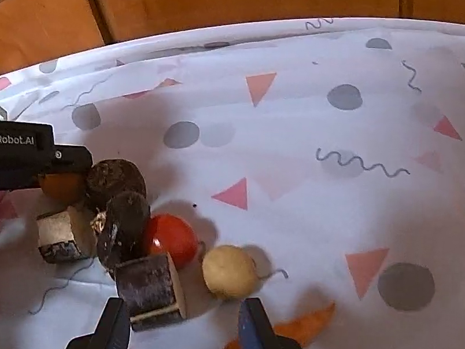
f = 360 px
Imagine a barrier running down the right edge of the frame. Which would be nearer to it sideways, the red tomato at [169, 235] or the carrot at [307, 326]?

The carrot

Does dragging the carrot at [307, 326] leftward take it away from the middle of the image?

No

